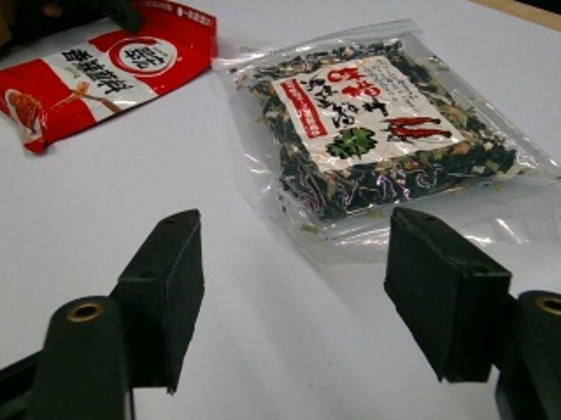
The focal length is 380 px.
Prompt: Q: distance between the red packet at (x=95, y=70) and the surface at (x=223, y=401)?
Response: 0.323 m

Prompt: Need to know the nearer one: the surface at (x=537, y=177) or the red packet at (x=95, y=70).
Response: the surface at (x=537, y=177)

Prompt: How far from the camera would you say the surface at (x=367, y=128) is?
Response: 0.259 m

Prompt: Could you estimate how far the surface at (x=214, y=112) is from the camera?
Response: 0.313 m

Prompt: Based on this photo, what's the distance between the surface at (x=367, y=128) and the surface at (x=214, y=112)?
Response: 0.128 m

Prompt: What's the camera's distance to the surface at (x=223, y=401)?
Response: 0.170 m

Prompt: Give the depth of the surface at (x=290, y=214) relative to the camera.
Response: 0.216 m

